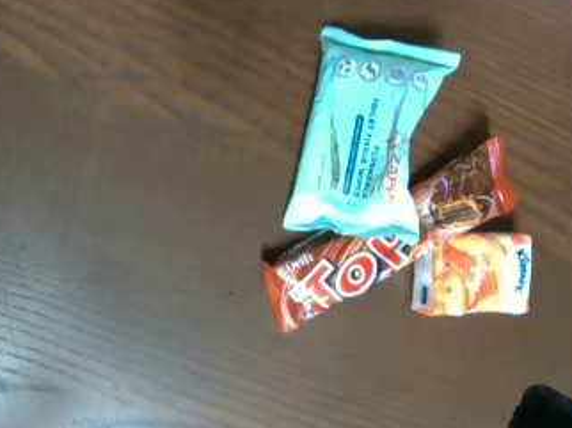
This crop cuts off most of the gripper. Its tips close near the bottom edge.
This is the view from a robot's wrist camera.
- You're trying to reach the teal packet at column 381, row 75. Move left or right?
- right
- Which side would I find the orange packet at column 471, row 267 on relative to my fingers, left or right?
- right
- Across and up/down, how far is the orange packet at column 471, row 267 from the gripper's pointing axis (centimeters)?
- right by 15.4 cm, then down by 12.3 cm
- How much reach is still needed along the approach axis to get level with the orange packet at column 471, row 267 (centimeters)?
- roughly 24.8 cm
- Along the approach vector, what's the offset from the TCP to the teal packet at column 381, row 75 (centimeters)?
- roughly 27.6 cm
